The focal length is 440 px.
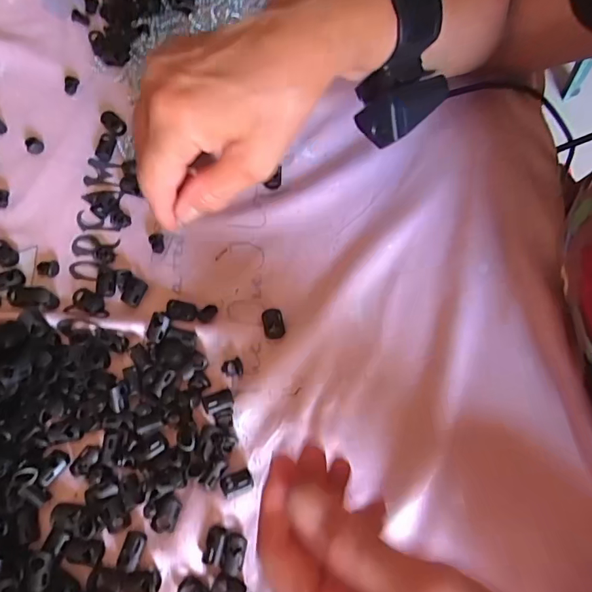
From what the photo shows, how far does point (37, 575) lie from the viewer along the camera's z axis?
9.85 inches

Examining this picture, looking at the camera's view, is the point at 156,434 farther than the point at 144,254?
No

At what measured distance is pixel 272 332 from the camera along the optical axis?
307 mm

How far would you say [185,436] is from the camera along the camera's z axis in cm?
27.5

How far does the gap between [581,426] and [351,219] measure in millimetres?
207

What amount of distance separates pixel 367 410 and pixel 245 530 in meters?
0.11

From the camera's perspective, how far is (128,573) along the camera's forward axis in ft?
0.85

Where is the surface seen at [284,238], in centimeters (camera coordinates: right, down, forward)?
(-0.9, -4.3, 33.3)

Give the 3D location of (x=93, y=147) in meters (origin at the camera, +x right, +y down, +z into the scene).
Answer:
(-0.161, -0.118, 0.351)

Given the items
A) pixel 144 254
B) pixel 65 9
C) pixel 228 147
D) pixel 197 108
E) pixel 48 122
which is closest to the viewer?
pixel 197 108

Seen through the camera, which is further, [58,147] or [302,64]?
[58,147]

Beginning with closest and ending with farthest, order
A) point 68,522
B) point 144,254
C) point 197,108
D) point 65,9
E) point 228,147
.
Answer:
point 197,108 → point 228,147 → point 68,522 → point 144,254 → point 65,9

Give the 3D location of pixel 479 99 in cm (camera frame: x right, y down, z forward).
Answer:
(14.7, -15.7, 35.2)

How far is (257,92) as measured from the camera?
0.21 metres

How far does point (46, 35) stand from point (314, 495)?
0.44 meters

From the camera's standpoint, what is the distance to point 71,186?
0.35 metres

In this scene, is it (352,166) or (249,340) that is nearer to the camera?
(249,340)

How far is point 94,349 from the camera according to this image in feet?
0.97

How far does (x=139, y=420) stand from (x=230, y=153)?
0.18 metres

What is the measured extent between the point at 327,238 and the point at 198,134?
5.53 inches

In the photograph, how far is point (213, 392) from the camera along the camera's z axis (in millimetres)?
296

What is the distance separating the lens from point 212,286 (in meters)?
0.32

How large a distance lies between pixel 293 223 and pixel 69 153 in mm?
191
